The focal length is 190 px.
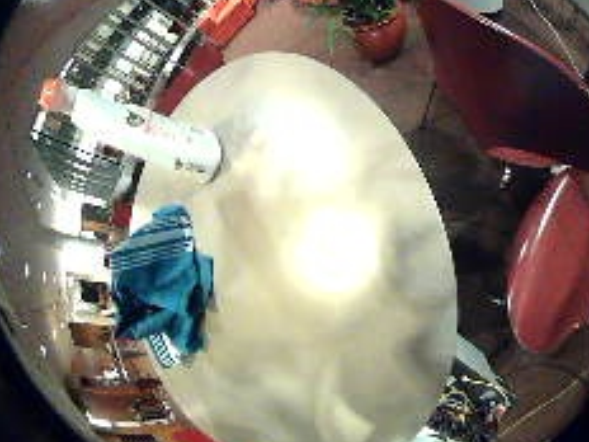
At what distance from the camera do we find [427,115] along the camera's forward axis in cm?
68.9

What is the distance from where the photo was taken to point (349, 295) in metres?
0.147

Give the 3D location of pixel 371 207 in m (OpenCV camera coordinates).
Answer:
(0.060, -0.009, 0.140)

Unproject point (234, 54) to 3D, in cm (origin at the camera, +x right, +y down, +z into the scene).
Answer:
(-94.9, -227.1, 202.0)

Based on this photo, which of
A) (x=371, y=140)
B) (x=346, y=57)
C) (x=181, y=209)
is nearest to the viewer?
(x=371, y=140)

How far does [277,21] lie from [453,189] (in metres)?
2.684

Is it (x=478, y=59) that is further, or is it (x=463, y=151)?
(x=463, y=151)

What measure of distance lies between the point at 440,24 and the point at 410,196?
291mm

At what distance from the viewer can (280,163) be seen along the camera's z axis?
0.654 feet

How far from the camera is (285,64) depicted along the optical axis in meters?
0.216

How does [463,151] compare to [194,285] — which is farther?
[463,151]

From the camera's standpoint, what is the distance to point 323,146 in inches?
6.66

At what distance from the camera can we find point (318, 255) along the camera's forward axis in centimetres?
16.6

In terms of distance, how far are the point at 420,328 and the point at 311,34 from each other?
204.7 cm

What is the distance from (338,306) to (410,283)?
0.195 feet

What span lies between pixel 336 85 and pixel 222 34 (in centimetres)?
370.1

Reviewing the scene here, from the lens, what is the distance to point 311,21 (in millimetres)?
1224

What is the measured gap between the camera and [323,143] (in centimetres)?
16.9

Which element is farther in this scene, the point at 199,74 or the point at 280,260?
the point at 199,74

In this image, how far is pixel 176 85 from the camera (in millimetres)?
599

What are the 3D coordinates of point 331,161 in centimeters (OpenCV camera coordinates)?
(3.3, -5.3, 16.4)

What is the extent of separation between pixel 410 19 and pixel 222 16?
2996 mm

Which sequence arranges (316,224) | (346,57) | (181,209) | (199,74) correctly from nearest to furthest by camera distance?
(316,224), (181,209), (199,74), (346,57)
